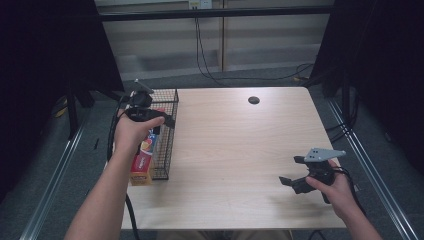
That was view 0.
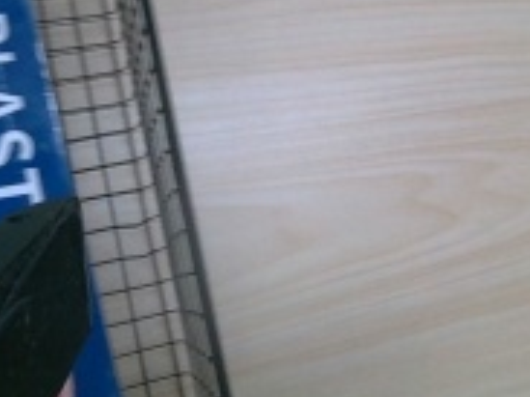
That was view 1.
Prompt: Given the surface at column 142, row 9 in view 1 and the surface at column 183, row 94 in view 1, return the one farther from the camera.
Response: the surface at column 183, row 94 in view 1

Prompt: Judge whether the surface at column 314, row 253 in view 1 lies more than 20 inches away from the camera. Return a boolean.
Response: false

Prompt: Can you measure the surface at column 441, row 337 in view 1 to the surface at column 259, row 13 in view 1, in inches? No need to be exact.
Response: 7 inches

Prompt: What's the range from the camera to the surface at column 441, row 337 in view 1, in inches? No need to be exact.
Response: 12 inches

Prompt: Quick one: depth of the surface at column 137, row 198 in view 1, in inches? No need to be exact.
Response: 11 inches

